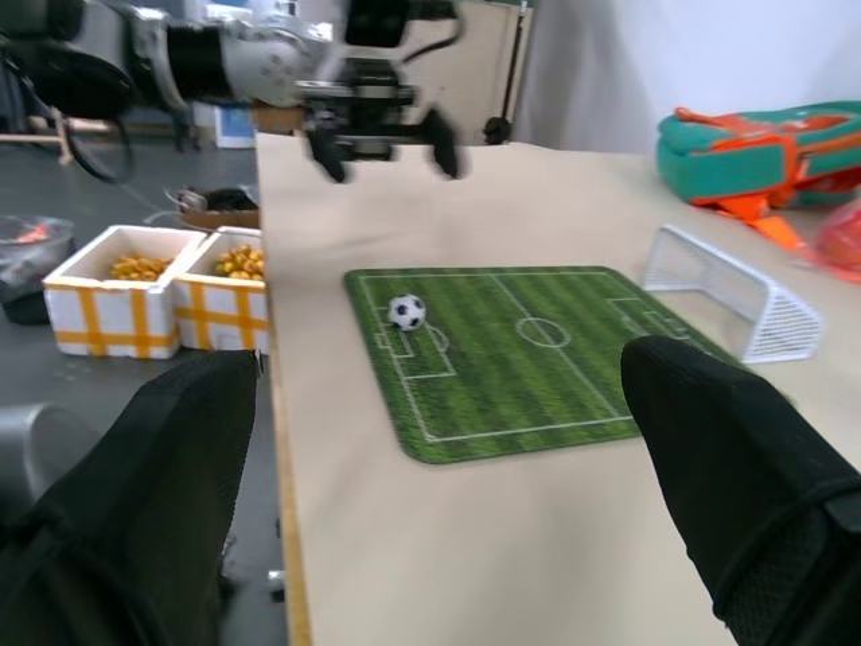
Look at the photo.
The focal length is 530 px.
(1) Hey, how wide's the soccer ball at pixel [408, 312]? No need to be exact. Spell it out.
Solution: two centimetres
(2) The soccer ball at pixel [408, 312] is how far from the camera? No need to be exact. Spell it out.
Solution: thirty-two centimetres
